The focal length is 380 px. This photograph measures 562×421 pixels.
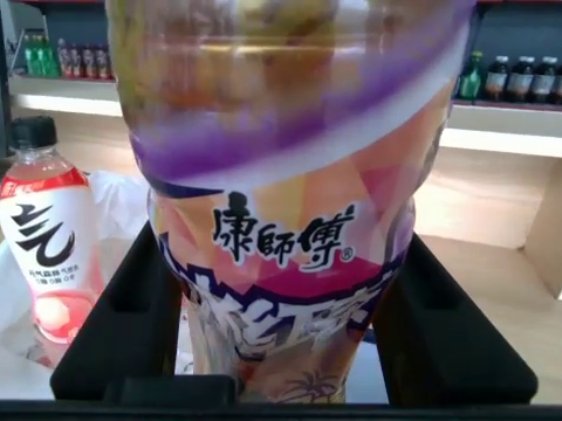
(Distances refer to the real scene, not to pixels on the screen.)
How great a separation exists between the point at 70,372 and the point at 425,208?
54.2 cm

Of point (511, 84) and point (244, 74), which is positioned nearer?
point (244, 74)

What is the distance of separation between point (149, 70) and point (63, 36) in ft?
7.44

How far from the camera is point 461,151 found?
512 mm

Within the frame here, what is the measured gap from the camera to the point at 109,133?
0.61 metres

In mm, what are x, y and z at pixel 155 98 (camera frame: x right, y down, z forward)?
(-20, -18, 60)

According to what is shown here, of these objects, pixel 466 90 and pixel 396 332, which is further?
pixel 466 90

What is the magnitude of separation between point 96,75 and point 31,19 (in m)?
0.46

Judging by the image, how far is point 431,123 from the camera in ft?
0.22

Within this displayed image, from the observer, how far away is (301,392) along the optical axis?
0.326 ft

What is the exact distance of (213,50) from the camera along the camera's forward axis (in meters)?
0.05

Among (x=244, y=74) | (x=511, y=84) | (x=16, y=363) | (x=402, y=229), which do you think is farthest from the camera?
(x=511, y=84)

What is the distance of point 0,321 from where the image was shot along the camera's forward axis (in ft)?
0.96

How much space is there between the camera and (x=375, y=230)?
73 mm

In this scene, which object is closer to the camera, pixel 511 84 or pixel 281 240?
pixel 281 240

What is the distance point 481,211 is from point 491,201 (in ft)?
0.05

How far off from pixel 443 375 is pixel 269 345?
0.03 metres

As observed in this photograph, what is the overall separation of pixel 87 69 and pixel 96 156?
5.064ft

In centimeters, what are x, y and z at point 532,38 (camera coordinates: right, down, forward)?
(104.5, -72.5, 172.9)

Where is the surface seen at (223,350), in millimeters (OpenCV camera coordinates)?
(-14, 33, 90)

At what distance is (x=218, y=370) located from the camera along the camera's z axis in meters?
0.10

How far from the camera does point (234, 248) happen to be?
0.07 meters

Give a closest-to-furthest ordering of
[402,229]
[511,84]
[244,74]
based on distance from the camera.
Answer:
[244,74], [402,229], [511,84]
